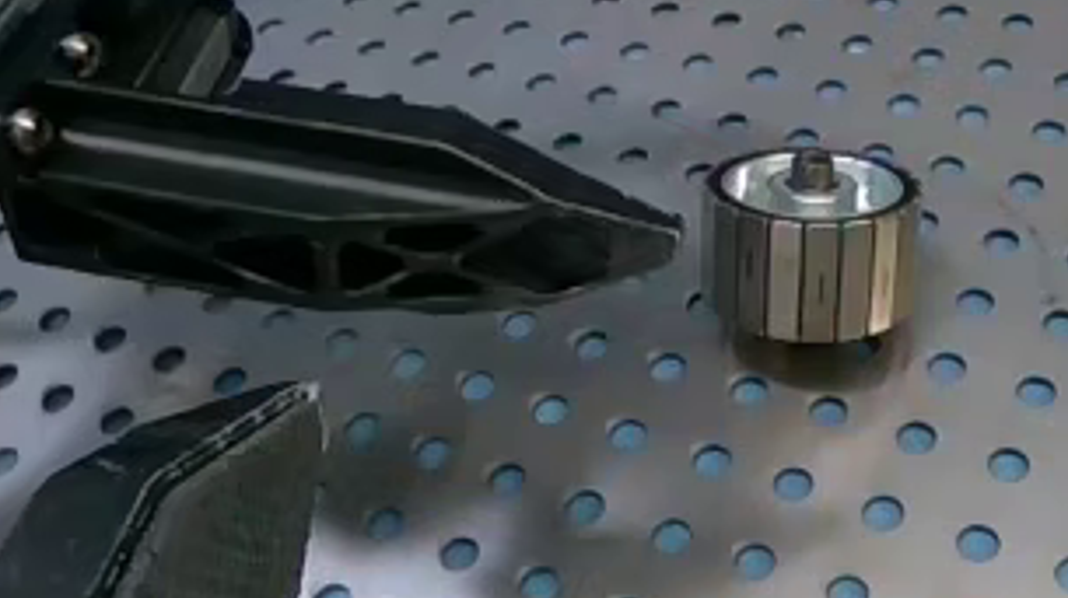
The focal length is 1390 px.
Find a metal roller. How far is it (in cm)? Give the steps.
Pixel: (814, 232)
Opposite edges: (709, 240), (912, 250)
Size in pixels = sqrt((912 - 709)**2 + (250 - 240)**2) = 203 px
Real size ~ 3.2 cm
Distance from the camera = focal length * real size / size in pixels = 1390 * 3.2 / 203 = 21.9 cm
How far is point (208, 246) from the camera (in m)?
0.157
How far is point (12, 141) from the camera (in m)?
0.148
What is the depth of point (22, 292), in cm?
27.3
